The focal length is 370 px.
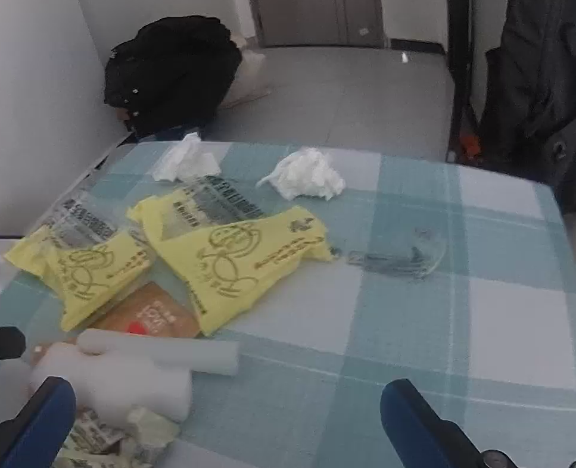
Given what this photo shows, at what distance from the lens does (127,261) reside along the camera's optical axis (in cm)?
24.3

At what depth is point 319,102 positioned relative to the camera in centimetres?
148.2

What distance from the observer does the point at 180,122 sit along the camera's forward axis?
3.481 feet

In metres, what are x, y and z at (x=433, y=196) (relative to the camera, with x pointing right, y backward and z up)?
(0.116, -0.276, 0.031)

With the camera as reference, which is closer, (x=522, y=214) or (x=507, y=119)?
(x=522, y=214)

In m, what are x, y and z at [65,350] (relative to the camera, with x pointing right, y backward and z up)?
(-0.125, -0.172, -0.065)

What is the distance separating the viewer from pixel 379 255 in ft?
0.782

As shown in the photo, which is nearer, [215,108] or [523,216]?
[523,216]

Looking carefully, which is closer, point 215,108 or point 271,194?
point 271,194

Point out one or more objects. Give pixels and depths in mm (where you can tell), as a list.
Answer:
- clear plastic scrap (399,254)
- black backpack (173,68): 971 mm
- wrapper (108,449): 146 mm

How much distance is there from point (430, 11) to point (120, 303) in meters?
2.402

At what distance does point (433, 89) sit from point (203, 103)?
1.103 metres

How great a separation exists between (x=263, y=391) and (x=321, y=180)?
15.3 cm

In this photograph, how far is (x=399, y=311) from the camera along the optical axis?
0.206 metres

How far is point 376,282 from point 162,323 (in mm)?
135

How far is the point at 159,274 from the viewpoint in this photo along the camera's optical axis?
0.245 meters

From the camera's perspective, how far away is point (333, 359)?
7.42 inches

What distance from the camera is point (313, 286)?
0.226 metres
